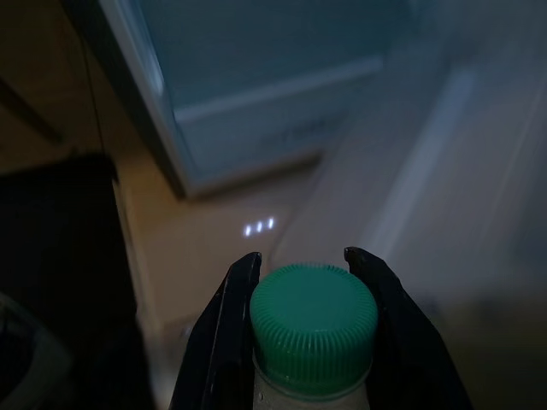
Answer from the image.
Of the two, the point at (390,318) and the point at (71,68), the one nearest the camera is the point at (390,318).
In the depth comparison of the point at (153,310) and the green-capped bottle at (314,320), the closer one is the green-capped bottle at (314,320).
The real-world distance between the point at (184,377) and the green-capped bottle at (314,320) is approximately 26 millimetres.
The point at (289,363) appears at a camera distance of 67 millimetres.
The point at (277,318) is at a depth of 69 millimetres.
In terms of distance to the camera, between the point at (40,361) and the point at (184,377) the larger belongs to the point at (40,361).
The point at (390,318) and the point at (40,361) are 451 millimetres apart.
